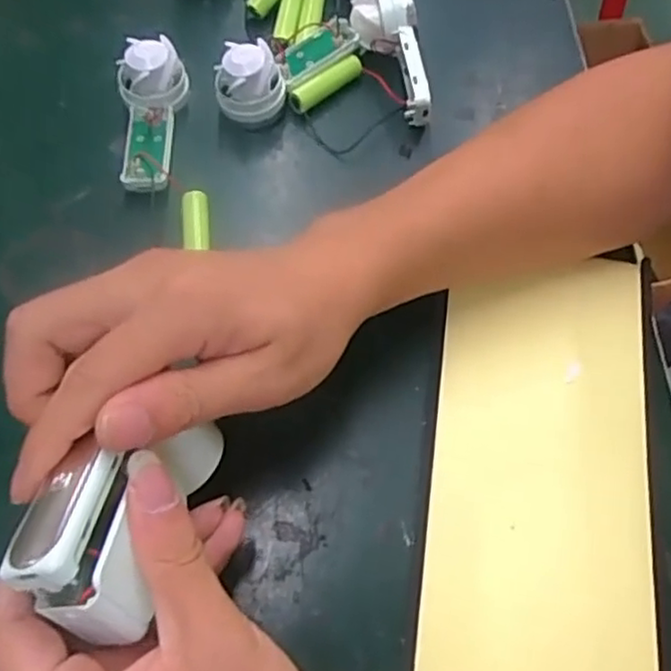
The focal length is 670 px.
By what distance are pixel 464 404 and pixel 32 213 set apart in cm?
25.7

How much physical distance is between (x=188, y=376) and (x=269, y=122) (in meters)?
0.218

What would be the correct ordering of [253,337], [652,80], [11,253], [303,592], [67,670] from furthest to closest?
[11,253]
[652,80]
[303,592]
[253,337]
[67,670]

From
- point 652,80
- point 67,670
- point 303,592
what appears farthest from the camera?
point 652,80

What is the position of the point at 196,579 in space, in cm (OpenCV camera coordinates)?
(-4.5, 8.0, 21.9)

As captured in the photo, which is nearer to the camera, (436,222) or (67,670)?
(67,670)

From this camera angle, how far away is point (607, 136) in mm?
319

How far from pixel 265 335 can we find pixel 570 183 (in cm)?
17.3

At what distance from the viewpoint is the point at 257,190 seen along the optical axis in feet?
1.279

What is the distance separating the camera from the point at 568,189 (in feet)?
1.058

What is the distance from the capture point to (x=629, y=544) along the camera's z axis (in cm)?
30.3

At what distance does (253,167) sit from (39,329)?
7.74 inches

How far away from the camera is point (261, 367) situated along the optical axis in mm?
243

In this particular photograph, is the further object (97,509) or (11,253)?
(11,253)

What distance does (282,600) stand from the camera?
28.9 centimetres

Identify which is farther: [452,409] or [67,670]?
[452,409]

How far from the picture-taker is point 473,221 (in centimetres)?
30.1

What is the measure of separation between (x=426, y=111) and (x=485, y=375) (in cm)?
16.6

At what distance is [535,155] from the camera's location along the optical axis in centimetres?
31.2

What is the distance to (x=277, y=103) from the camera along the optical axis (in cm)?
39.7

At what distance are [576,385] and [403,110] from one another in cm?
18.9

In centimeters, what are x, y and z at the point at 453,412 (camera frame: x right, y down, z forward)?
(5.8, 3.8, 33.4)

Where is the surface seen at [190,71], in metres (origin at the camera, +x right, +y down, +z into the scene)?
(-0.090, -0.164, 0.419)
